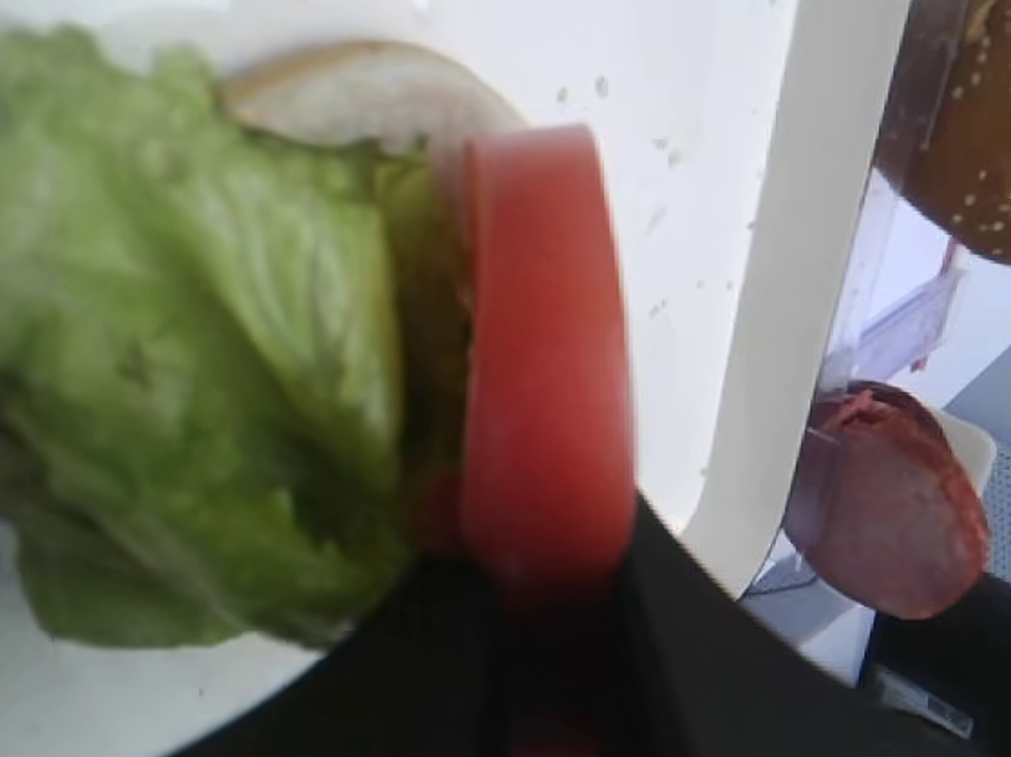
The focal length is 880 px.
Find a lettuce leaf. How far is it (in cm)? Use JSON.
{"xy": [185, 317], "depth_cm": 8.7}
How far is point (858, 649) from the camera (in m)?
0.453
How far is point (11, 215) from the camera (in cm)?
8.0
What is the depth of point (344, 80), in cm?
11.5
